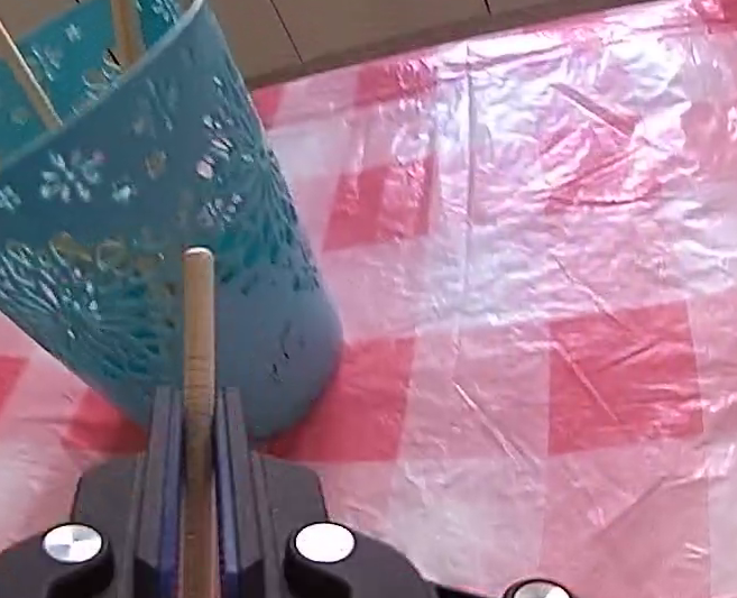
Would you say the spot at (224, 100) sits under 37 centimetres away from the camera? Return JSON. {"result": true}
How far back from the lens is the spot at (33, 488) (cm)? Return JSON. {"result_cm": 28.7}
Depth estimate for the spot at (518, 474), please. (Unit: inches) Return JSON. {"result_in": 9.0}
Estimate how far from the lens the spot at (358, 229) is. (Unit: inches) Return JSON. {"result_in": 13.5}
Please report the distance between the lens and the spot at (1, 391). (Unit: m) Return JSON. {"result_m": 0.342}
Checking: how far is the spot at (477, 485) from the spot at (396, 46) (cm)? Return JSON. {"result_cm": 112.5}
